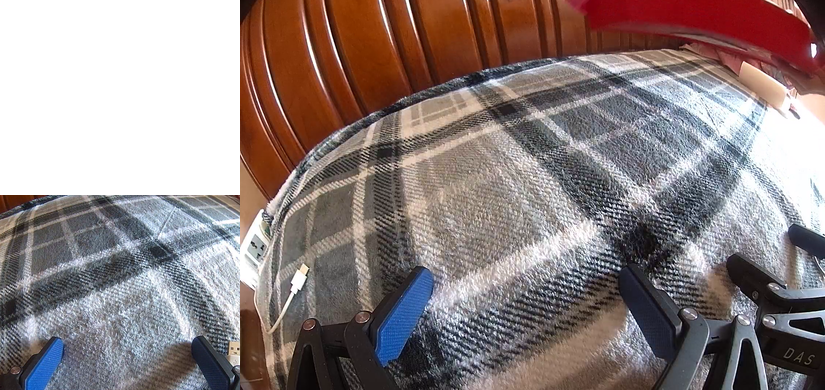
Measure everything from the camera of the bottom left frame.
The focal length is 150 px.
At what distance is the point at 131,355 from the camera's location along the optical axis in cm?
9.8

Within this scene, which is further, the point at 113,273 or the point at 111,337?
the point at 113,273

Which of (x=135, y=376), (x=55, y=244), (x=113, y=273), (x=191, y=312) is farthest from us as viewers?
(x=55, y=244)

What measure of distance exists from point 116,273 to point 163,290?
0.05m

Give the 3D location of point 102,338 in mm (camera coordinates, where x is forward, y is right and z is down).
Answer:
(106, -13, 34)

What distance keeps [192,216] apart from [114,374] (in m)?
0.27

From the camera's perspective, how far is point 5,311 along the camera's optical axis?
0.12m

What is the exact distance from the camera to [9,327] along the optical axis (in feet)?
0.37

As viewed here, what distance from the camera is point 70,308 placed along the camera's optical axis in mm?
123

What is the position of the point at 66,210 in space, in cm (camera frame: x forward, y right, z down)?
(24.1, -10.3, -15.2)

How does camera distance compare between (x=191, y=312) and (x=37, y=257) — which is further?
(x=37, y=257)

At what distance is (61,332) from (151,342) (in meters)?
0.07

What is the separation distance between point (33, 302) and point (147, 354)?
112 millimetres

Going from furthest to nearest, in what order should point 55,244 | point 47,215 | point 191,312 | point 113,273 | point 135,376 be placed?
point 47,215, point 55,244, point 113,273, point 191,312, point 135,376

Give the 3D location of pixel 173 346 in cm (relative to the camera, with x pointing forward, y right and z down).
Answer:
(10.0, 3.9, 3.9)

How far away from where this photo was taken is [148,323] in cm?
11.2

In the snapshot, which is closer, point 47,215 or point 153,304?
point 153,304

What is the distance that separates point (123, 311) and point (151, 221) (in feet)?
0.51

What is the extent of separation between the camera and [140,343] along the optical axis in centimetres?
10.3

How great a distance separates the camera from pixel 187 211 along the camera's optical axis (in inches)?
9.17

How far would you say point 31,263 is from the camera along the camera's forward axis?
0.530ft

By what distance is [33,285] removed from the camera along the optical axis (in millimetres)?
141

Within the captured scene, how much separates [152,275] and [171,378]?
0.09 m
